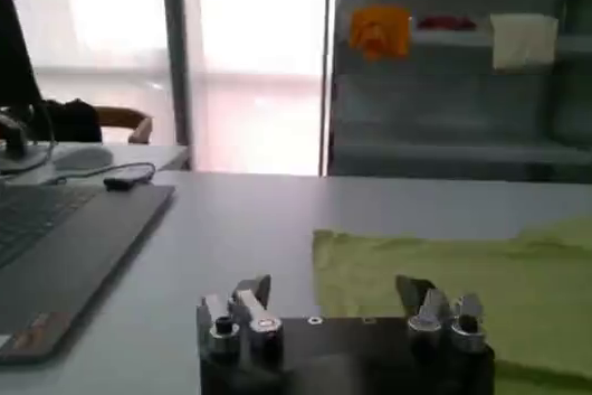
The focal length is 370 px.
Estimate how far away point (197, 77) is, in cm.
174.4
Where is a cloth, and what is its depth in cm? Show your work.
Pixel: (526, 30)
Edge pixels: (494, 41), (555, 41)
Size in the image = 555 - 494 = 61 px
Actual size ≈ 19.3 cm
Depth = focal length × actual size / size in the image = 370 × 19.3 / 61 = 117.1 cm
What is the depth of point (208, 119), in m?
1.81
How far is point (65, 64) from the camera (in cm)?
175.7
